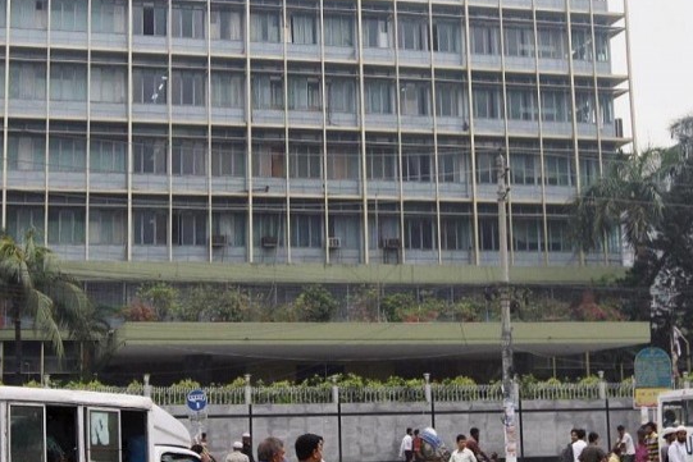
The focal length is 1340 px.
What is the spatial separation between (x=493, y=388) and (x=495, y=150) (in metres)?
25.5

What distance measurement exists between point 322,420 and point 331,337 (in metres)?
14.7

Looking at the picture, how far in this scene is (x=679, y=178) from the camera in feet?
178

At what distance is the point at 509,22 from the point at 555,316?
1645 cm

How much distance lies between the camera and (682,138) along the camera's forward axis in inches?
2150

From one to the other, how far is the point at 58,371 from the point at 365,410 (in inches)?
825

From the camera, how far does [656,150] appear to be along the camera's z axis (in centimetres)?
5439

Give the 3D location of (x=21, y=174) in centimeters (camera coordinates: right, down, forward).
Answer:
(-1395, -241, 5698)

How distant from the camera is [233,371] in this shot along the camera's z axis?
177 ft

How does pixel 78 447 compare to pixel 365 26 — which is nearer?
pixel 78 447

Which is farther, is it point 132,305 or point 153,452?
point 132,305

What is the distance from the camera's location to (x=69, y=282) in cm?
4508

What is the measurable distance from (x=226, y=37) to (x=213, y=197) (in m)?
7.39

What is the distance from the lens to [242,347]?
2002 inches

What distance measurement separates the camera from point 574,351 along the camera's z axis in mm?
56115

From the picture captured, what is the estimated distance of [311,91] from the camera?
61195mm

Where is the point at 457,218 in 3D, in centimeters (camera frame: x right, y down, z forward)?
(518, -60, 6243)

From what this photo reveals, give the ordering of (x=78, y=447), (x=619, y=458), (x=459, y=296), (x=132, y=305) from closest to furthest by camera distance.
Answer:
(x=78, y=447), (x=619, y=458), (x=132, y=305), (x=459, y=296)

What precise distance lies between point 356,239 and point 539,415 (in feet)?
78.5

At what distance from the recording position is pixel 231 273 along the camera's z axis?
5566cm

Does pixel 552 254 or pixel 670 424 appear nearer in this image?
pixel 670 424

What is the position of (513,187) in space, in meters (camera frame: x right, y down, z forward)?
(7.72, -2.02, 62.28)

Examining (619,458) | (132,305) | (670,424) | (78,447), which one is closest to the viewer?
(78,447)
